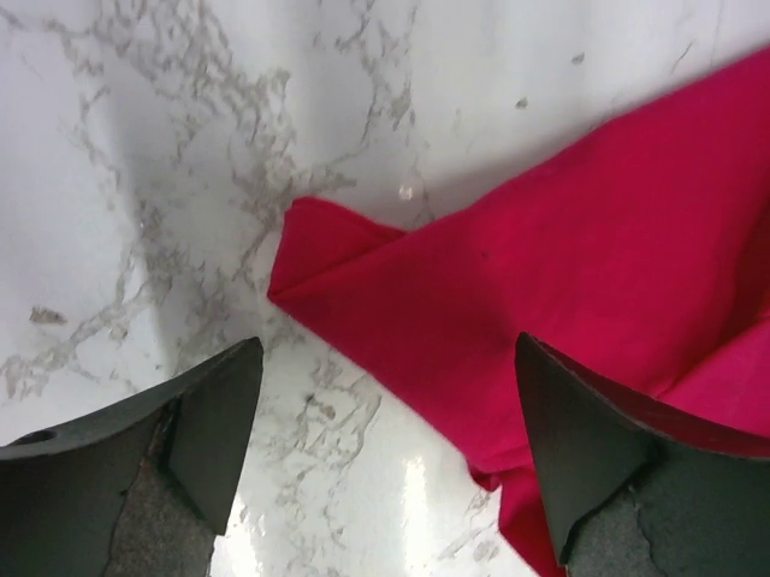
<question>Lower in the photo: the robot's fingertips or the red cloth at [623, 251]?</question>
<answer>the robot's fingertips</answer>
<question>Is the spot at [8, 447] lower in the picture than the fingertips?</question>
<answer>yes</answer>
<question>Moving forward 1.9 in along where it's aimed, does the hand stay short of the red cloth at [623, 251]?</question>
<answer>no</answer>
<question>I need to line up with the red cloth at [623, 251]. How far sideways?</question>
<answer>right: 8.4 cm</answer>
